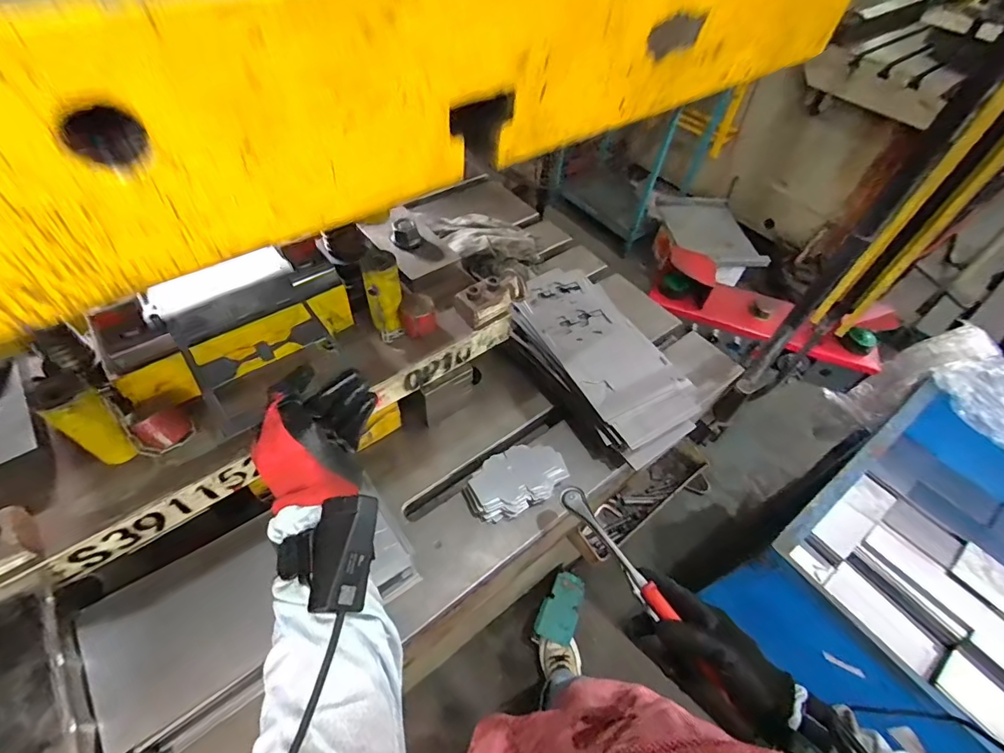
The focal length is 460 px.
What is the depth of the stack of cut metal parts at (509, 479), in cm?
57.8
